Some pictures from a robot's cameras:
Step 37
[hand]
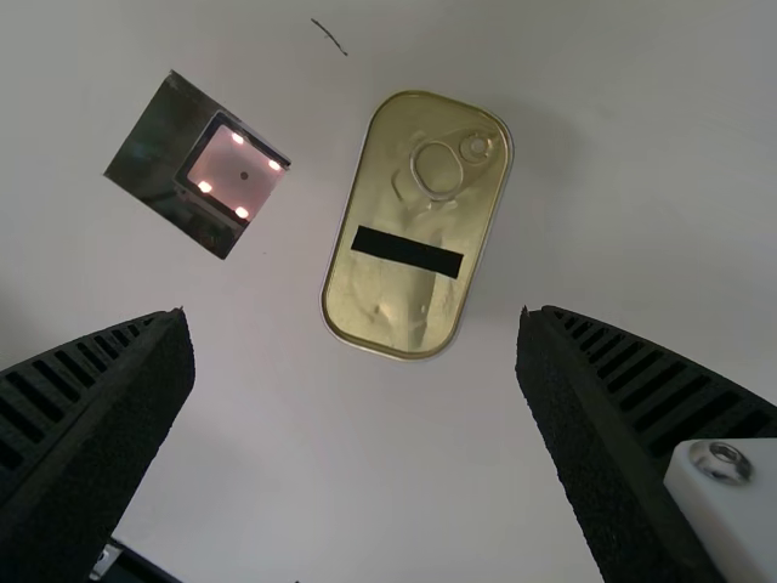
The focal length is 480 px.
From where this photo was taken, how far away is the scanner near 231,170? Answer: 22.7 cm.
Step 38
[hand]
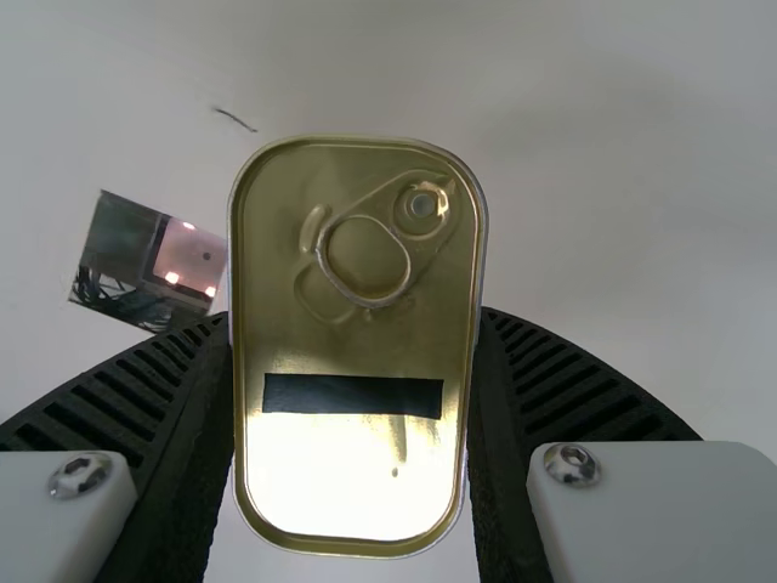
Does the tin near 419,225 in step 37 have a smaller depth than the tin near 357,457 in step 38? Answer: No.
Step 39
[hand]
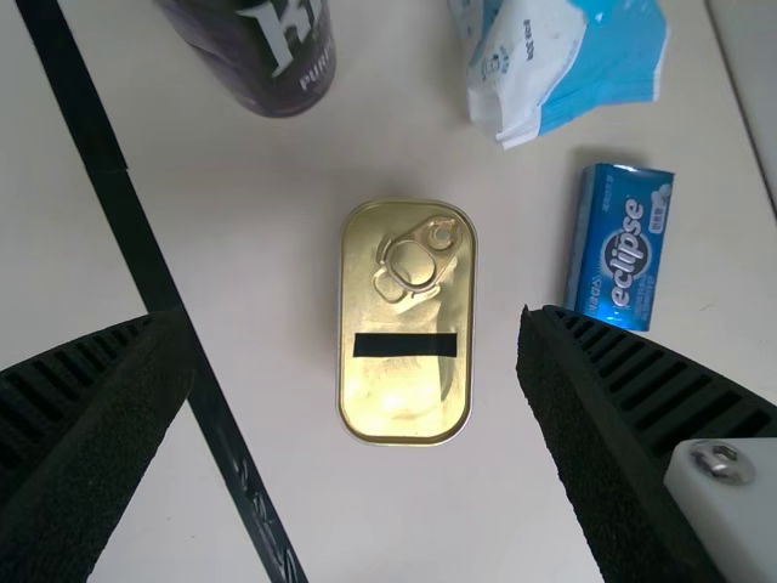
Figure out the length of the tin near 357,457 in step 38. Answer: 9.4 cm.
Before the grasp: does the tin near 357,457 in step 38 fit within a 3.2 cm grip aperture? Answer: No.
